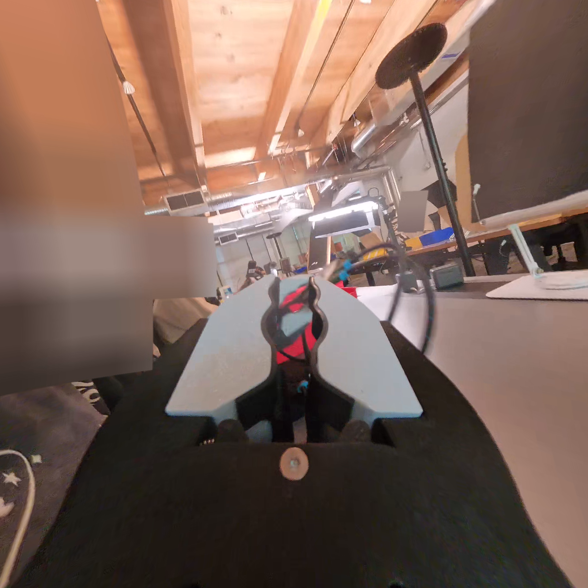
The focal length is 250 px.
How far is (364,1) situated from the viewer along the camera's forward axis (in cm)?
245.6

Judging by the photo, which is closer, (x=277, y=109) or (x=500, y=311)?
(x=500, y=311)

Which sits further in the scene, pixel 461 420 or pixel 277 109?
pixel 277 109

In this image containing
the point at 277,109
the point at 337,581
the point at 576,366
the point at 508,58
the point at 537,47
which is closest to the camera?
the point at 337,581

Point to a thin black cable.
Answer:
(305, 343)

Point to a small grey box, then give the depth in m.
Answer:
(447, 277), 0.724 m

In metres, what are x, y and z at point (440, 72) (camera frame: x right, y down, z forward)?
(1.789, -2.707, 3.018)

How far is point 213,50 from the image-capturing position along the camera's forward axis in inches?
105.19

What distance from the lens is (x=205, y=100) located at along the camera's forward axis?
10.844 feet

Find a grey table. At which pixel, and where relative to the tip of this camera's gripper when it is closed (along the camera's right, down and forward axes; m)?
[477,350], offset (0.269, 0.091, 0.217)

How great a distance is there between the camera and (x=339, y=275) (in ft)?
0.858

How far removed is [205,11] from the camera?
7.503 feet

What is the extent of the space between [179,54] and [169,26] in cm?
18.1

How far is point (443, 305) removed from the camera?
59.6cm

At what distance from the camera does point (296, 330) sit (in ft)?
1.185

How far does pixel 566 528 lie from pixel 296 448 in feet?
0.710

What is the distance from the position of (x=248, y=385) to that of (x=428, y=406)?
0.049 m

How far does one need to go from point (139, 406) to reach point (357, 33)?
452.2 centimetres

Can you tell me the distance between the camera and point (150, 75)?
2724mm

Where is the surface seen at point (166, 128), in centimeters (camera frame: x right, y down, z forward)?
(-184.4, -238.8, 356.6)
